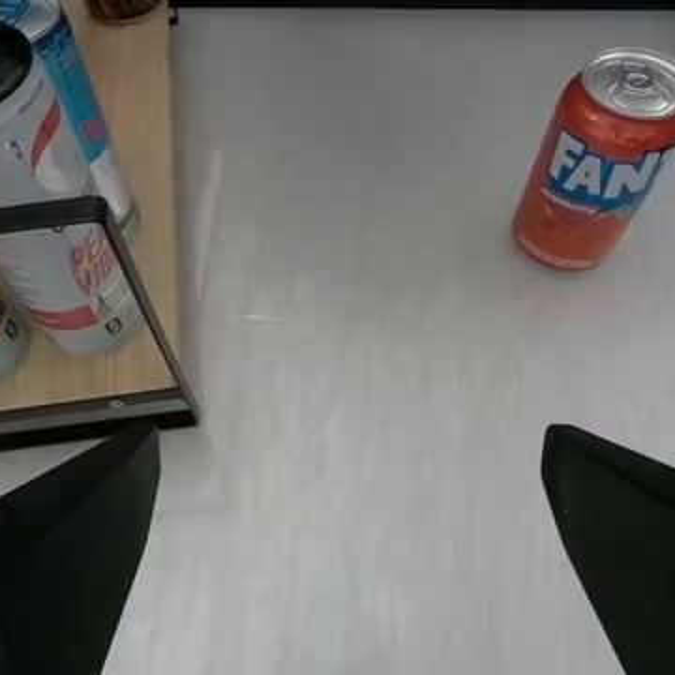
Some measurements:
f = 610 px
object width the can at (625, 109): 6.2 centimeters.
